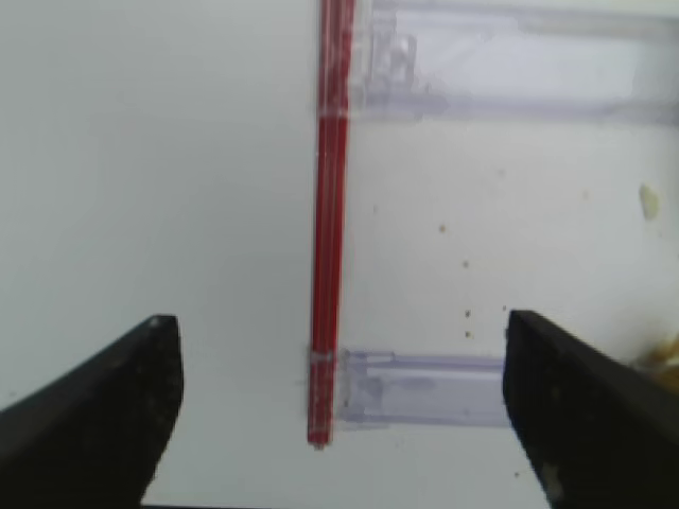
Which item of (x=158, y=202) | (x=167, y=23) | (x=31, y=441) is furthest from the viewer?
(x=158, y=202)

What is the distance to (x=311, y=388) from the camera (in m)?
0.238

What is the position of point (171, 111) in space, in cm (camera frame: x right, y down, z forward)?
(-6.1, -4.3, 18.8)

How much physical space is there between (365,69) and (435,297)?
97 mm

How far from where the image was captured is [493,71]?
7.19 inches

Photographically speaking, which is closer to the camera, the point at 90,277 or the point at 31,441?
the point at 31,441

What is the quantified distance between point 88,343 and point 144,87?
0.380ft

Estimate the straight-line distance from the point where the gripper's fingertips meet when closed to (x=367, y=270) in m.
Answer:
0.094

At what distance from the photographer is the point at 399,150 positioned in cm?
19.4

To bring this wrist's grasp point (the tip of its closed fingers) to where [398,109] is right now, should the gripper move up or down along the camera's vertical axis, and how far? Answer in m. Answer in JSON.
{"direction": "up", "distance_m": 0.071}

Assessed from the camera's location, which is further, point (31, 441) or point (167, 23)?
point (167, 23)

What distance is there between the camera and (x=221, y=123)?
190 mm

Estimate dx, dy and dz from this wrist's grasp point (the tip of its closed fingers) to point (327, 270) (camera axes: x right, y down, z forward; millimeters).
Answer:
(-7, -11, 93)

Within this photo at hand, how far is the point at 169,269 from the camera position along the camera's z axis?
21.4 centimetres

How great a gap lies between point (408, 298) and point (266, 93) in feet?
0.331

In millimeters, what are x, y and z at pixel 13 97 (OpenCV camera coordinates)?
(-116, -47, 186)

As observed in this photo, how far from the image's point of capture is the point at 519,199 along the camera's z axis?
20.2cm

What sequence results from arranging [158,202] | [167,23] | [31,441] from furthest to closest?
[158,202]
[167,23]
[31,441]

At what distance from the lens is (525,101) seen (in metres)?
0.187

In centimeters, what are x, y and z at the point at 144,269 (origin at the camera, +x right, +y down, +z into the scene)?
(-8.0, 1.6, 21.4)

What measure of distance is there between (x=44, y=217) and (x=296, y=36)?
121 millimetres

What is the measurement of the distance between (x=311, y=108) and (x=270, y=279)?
73mm

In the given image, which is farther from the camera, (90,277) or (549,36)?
(90,277)

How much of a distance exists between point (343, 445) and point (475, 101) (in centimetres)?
17.0

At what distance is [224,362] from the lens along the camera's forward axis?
0.232m

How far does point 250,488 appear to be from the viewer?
10.32 inches

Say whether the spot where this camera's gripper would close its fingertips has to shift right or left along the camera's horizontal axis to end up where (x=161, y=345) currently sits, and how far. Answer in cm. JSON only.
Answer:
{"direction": "left", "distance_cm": 3.8}
